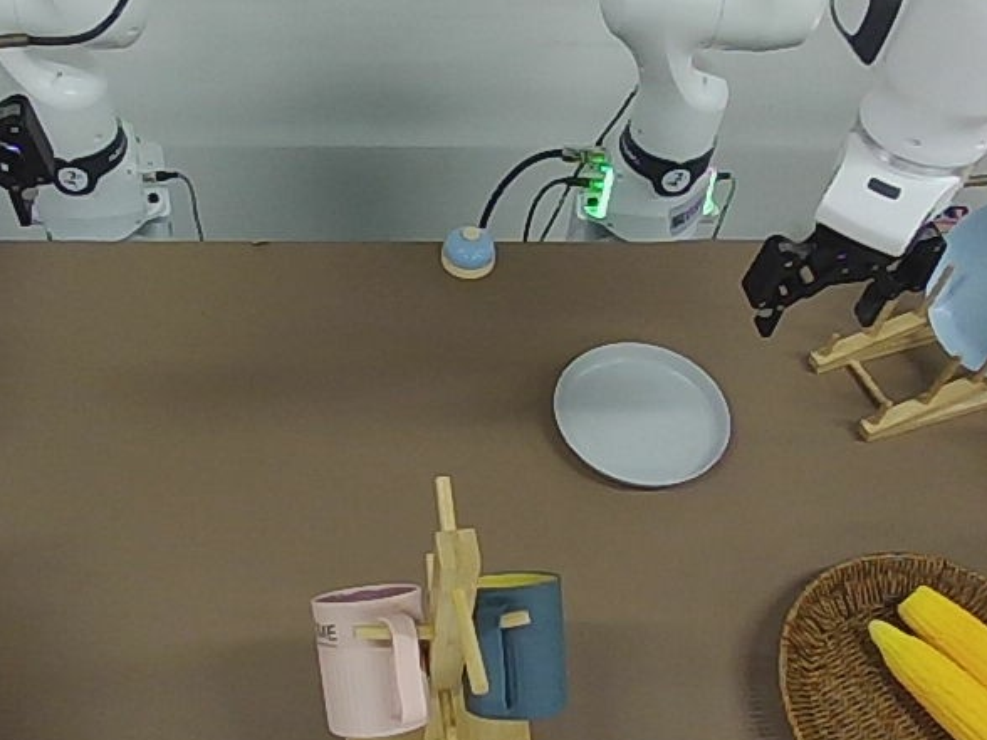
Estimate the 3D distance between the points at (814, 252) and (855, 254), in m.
0.036
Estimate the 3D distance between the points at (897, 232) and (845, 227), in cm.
3.3
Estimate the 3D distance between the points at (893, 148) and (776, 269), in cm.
13.5
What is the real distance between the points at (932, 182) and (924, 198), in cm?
1.4
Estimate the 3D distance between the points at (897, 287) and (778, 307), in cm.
10.8
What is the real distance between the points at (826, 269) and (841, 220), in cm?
11.6
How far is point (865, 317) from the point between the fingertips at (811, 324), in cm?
4.5
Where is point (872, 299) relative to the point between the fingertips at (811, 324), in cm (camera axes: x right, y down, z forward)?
4.4, -2.0, -1.9
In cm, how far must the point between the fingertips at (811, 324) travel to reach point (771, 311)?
6.1
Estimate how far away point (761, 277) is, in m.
0.834
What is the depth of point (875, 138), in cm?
71.1
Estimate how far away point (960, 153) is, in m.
0.691
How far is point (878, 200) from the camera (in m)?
0.706
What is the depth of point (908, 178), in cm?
70.8
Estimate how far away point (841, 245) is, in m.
0.787
